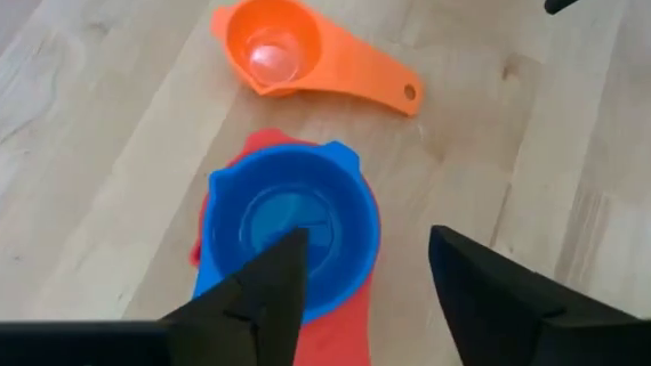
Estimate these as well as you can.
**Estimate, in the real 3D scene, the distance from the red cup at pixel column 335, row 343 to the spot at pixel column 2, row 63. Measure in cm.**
Roughly 25.9 centimetres in a straight line.

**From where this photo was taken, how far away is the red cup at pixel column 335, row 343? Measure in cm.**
The depth is 16.2 centimetres.

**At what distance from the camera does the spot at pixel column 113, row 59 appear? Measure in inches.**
I'd estimate 9.4 inches.

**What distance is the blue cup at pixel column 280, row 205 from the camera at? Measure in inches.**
Maybe 7.5 inches.

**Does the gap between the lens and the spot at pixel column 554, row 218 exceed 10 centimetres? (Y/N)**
Y

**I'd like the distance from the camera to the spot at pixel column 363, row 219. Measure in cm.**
Depth: 17.3 centimetres.

